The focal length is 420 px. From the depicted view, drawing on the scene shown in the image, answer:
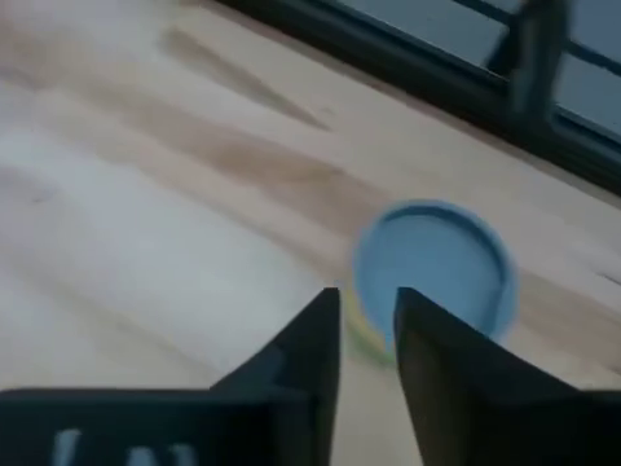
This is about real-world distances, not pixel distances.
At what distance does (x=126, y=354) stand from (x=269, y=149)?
12.4 cm

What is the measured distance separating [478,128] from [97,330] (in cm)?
22.9

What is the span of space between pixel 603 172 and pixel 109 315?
10.66 inches

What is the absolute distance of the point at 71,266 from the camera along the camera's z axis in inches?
7.63

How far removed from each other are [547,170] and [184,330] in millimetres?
217

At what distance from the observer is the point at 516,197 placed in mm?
228

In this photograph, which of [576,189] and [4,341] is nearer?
[4,341]

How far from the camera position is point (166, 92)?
244 mm

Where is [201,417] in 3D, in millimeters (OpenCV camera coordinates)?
(-9, 15, 34)

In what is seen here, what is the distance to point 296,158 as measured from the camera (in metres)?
0.229

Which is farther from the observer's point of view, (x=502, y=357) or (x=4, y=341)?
(x=4, y=341)

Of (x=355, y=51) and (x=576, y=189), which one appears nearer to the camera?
(x=576, y=189)

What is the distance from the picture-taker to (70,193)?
21.0 cm

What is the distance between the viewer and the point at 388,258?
0.661 ft

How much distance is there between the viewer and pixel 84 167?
0.218 meters

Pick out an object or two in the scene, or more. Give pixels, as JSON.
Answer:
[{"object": "pale-blue-topped can", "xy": [435, 271]}]

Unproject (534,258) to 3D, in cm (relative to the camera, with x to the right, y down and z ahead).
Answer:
(11.8, 1.3, 21.2)

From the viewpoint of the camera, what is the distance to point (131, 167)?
0.219 metres
